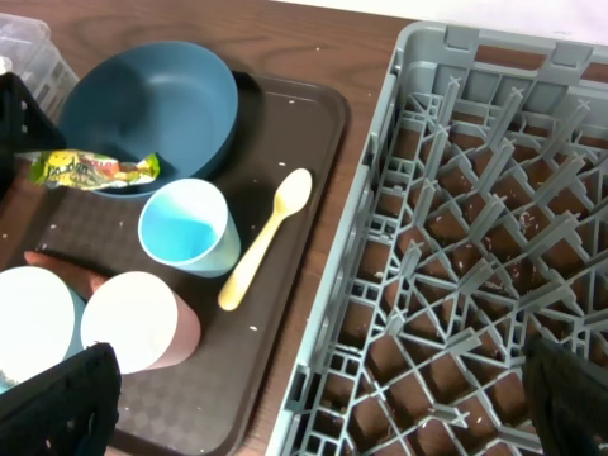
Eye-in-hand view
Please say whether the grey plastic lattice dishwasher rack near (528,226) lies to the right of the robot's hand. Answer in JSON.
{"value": true}

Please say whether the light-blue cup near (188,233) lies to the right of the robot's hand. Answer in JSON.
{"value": false}

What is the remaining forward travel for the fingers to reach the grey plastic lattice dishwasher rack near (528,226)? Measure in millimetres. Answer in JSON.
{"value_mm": 285}

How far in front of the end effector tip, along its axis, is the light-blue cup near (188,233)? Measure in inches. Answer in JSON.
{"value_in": 10.8}

